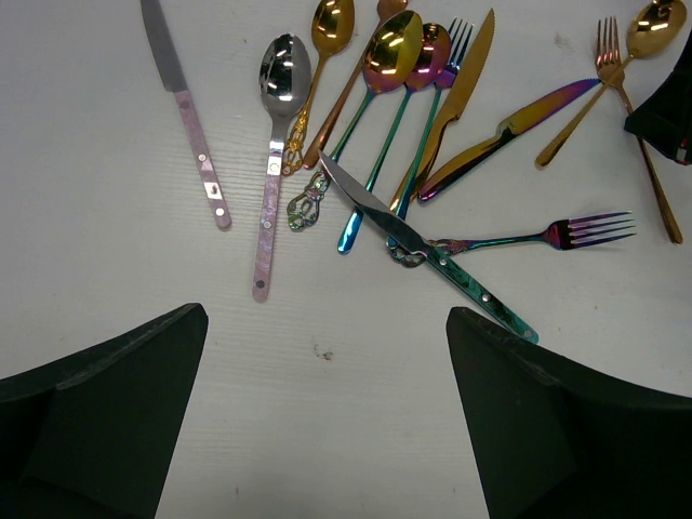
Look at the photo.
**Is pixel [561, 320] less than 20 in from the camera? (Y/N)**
Y.

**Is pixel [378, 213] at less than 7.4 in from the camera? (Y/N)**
N.

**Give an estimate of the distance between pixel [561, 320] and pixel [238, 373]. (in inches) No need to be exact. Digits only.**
11

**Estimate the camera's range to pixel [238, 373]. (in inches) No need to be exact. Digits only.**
13

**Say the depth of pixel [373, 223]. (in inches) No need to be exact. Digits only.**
14

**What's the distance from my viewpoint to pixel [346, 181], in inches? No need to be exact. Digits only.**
14

